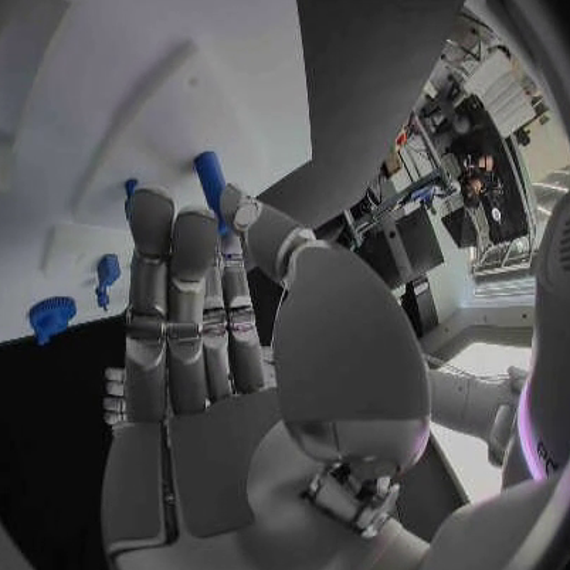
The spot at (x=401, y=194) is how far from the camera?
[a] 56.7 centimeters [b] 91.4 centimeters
b
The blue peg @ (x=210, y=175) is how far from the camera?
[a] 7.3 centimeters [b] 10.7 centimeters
b
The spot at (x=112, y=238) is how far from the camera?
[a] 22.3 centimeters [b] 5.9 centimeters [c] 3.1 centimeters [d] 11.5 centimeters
d
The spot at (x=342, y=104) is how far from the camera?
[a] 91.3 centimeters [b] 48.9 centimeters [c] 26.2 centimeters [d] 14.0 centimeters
d
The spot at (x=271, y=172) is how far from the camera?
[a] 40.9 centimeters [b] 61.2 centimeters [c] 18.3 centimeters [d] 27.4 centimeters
c
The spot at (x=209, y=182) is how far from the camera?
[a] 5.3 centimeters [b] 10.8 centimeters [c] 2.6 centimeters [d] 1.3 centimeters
b
